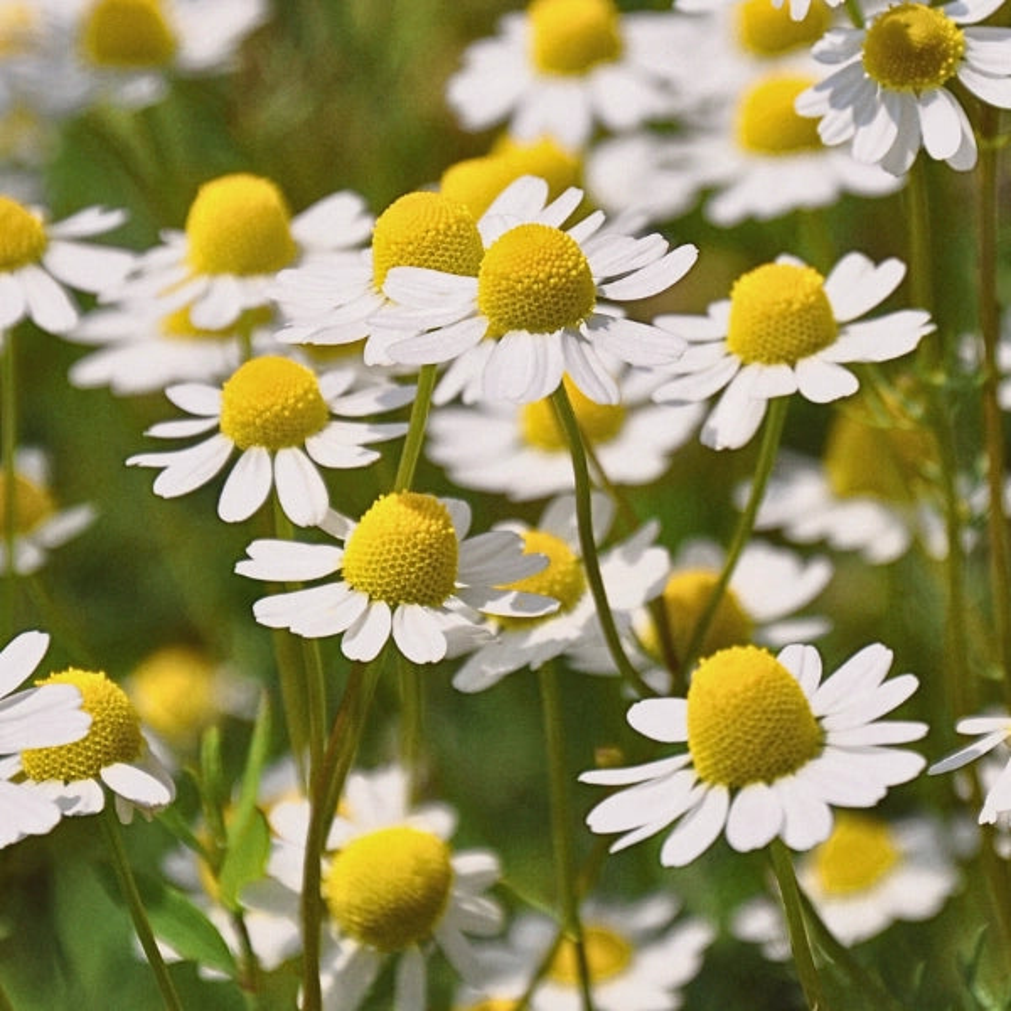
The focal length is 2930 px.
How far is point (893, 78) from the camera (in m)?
0.197
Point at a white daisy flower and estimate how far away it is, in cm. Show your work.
Location: (762, 752)
Edge pixels: (587, 819), (917, 681)
Apparent size = √((917 − 587)² + (819 − 681)²) = 358 px
Real size ≈ 2.2 cm
Depth = focal length × real size ÷ apparent size = 2930 × 2.2 ÷ 358 = 18.0 cm
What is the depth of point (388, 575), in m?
0.184
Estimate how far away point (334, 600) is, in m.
0.184
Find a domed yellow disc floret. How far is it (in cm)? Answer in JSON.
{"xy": [748, 718], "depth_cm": 17.7}
